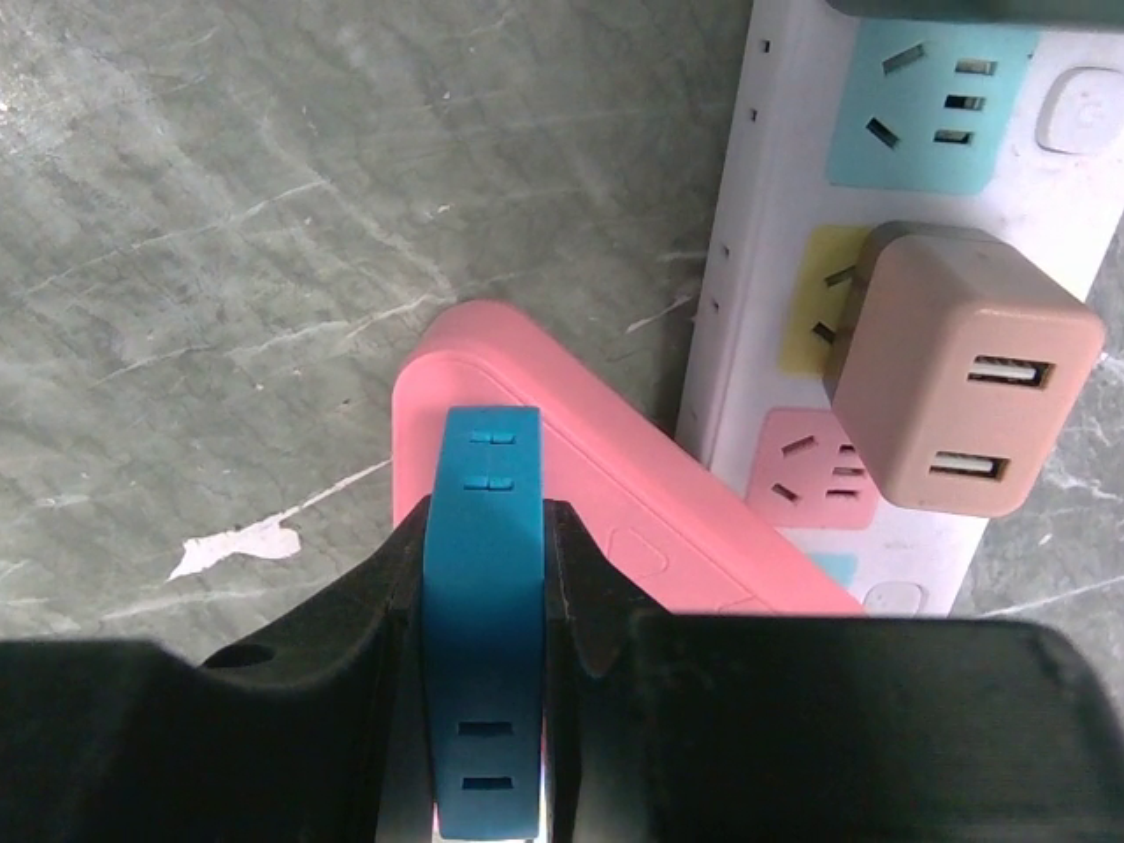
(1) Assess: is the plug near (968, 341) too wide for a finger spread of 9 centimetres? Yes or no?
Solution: no
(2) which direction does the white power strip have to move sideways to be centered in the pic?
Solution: left
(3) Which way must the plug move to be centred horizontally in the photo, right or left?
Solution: left
